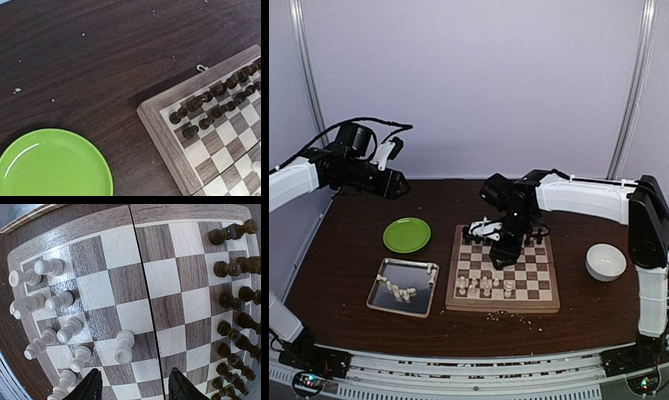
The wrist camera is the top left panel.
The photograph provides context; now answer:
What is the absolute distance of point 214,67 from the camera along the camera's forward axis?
15.34 inches

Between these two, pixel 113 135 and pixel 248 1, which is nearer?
pixel 113 135

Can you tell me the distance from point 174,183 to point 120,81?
0.555 feet

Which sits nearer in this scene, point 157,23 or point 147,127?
point 147,127

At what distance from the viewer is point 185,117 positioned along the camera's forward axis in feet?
1.127

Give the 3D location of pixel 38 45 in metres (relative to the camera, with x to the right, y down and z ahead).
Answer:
(-0.145, -0.084, 0.362)

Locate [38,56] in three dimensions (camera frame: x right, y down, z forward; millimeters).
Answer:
(-141, -64, 354)

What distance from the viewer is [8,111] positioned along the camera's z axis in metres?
0.314

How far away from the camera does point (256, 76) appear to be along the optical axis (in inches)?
16.00

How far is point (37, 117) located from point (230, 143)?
282 mm

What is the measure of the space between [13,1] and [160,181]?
38.7cm

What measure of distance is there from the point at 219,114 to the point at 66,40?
10.30 inches

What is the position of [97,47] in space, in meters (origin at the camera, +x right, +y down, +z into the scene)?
(-0.052, -0.080, 0.382)

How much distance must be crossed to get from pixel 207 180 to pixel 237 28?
0.327 meters

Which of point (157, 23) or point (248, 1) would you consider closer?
point (157, 23)

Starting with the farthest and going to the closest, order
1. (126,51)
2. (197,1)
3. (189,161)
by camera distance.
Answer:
(197,1)
(126,51)
(189,161)

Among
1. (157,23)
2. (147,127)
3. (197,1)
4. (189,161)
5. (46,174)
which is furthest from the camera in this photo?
(197,1)

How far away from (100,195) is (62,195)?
48mm

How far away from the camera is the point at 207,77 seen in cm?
37.9

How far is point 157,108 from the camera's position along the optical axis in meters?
0.338

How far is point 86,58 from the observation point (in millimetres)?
371

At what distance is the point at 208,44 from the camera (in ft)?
1.435

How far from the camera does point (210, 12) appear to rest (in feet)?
1.554
